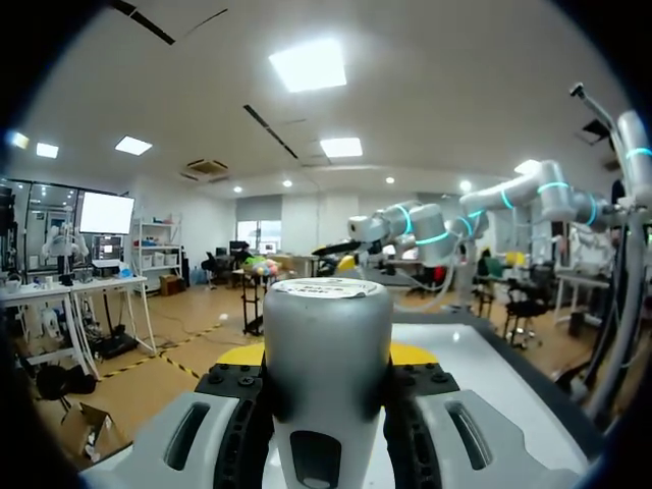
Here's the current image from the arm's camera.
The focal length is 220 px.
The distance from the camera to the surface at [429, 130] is 2.4 metres.
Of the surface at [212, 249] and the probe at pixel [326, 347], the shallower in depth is the probe at pixel [326, 347].
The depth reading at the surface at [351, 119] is 2.4 metres.
